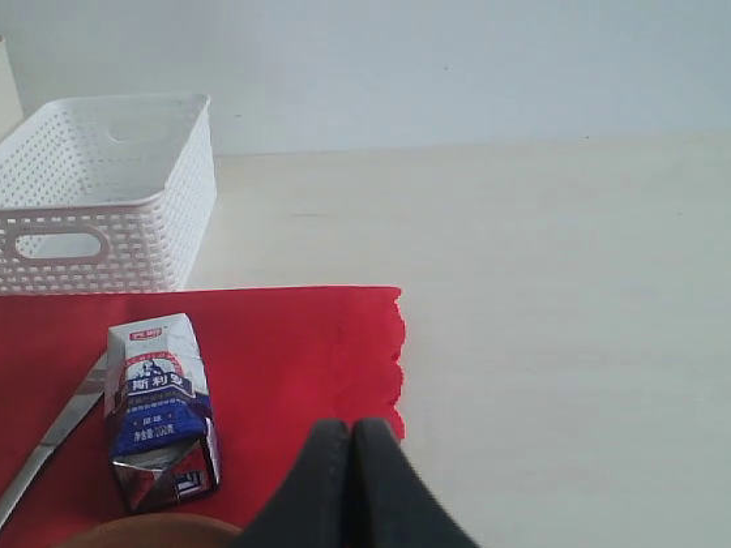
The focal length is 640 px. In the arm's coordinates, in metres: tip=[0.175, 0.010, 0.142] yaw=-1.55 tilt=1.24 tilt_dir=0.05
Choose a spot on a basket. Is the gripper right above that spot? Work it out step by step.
Basket: pixel (30, 225)
Where the gripper would land: below the picture
Gap right in the picture: about -0.208 m
Gap up in the picture: about 0.272 m
Picture right, in the arm's axes = (cos(yaw), sin(yaw)) = (cos(-1.55), sin(-1.55)) = (0.021, -1.000)
Picture up, in the arm's axes = (-sin(yaw), cos(yaw)) = (1.000, 0.021)
Move = gap right * picture right + gap up * picture up = -0.208 * (0.021, -1.000) + 0.272 * (1.000, 0.021) = (0.268, 0.214) m
New position = tip + move = (0.175, 0.010) + (0.268, 0.214) = (0.443, 0.224) m
Length of the move = sqrt(0.268^2 + 0.214^2) = 0.343 m
Lined up (within 0.02 m)? 0.343 >= 0.02, so no
